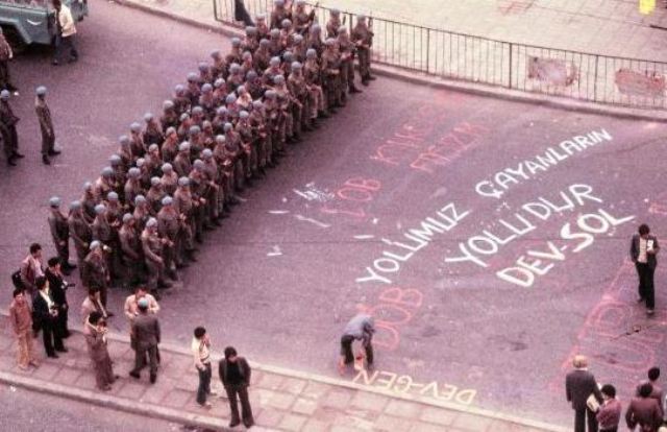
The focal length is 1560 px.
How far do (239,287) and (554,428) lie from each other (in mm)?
6243

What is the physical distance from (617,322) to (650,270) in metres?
0.96

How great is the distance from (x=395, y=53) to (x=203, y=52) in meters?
4.09

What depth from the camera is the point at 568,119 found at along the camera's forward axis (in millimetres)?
30172

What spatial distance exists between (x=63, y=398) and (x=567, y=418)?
744 centimetres

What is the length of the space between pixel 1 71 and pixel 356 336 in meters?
12.0

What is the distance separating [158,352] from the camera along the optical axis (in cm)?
2372

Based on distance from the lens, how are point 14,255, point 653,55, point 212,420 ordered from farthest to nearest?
point 653,55 > point 14,255 > point 212,420

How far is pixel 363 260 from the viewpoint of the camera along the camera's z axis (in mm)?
26078

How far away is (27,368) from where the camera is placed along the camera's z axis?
935 inches

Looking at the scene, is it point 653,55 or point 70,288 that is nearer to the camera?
point 70,288

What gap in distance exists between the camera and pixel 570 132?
29719 millimetres

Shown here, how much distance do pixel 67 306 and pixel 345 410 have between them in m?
4.99

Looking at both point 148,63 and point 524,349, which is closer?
point 524,349

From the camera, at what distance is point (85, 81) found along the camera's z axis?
106 ft

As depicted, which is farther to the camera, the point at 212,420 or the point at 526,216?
the point at 526,216

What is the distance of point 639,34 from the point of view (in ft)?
109

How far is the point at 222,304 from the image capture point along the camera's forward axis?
82.5ft

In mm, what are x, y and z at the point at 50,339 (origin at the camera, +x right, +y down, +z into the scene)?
(-4338, 1894, 23875)

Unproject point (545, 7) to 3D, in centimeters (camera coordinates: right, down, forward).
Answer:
(472, -463, 3469)

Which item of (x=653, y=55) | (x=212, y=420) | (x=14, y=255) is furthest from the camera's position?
(x=653, y=55)

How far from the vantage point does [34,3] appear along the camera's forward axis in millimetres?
32375

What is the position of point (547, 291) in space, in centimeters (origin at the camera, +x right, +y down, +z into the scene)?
(344, 121, 2500)
